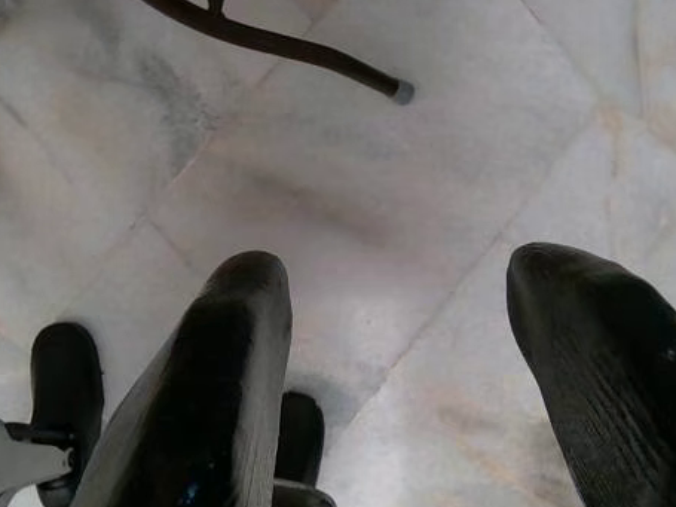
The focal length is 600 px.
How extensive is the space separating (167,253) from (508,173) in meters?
0.39

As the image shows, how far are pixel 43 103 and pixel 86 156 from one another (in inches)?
3.28

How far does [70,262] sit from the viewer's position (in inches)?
25.91

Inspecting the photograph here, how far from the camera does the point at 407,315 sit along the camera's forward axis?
2.146 ft

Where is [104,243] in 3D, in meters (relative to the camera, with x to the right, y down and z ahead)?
(-0.258, -0.011, 0.661)

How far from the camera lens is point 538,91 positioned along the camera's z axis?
26.89 inches

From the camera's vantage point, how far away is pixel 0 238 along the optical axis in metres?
0.66

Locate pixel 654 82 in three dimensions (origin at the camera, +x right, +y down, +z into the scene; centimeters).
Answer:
(37.0, -19.9, 68.9)

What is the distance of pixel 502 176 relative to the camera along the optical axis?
671mm

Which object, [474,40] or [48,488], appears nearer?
[48,488]

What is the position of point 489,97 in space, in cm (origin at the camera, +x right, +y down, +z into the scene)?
(17.4, -17.9, 68.1)

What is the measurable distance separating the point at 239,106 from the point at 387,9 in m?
0.21

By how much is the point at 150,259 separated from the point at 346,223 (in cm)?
21.9

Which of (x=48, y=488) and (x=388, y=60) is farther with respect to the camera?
(x=388, y=60)

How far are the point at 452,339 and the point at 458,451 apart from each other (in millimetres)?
116

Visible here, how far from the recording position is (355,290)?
656 mm

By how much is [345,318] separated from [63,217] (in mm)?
333

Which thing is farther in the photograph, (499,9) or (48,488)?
(499,9)

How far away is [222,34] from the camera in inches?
21.28

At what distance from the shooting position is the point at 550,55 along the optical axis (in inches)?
27.10

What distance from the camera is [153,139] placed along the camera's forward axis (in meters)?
0.67
